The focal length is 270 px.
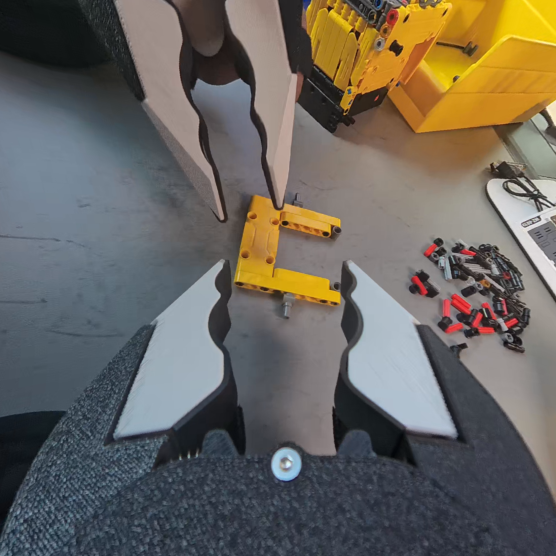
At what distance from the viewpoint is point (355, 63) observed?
0.231 m

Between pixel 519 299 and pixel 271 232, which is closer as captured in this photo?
pixel 271 232

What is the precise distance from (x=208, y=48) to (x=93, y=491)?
0.682ft

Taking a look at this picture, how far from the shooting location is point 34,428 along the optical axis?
10.7cm

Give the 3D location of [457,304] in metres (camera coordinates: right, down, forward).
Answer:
(0.143, 0.022, 0.207)

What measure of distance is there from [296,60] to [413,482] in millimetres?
167

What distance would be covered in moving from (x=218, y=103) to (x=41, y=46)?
0.405 ft

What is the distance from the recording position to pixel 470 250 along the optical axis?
24.3 centimetres

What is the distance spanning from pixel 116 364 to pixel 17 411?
0.282ft

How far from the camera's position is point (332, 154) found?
0.257m

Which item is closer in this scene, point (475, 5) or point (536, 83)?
point (536, 83)

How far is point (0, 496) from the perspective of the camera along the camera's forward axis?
93mm

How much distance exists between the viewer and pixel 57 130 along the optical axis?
7.56 inches

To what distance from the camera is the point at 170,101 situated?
134 mm

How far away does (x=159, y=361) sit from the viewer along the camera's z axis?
78 mm

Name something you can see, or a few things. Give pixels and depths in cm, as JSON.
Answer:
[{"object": "yellow-and-black built model", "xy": [361, 46], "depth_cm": 22.1}, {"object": "yellow U-shaped brick assembly", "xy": [258, 245], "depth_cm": 18.2}]

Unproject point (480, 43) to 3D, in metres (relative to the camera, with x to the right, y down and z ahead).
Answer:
(0.330, -0.378, 0.441)

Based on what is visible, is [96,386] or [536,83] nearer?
[96,386]
